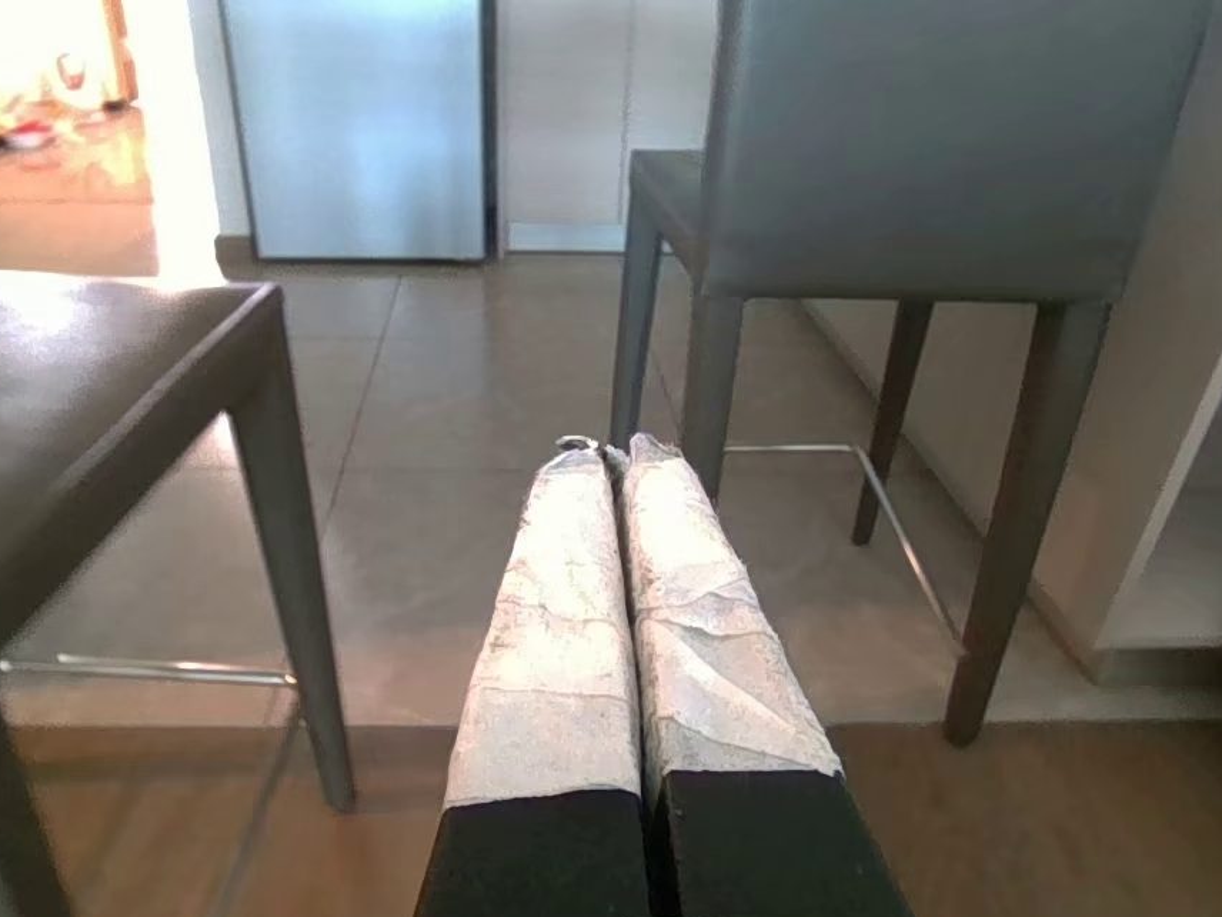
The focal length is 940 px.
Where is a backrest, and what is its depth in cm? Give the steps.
Pixel: (942, 130)
Edge pixels: (707, 149), (1168, 149)
Apparent size = 1168 - 707 = 461 px
True size ~ 36.7 cm
Distance = focal length * true size / apparent size = 940 * 36.7 / 461 = 74.8 cm
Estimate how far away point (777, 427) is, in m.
1.77
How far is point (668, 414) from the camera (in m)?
1.82
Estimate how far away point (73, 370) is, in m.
0.54
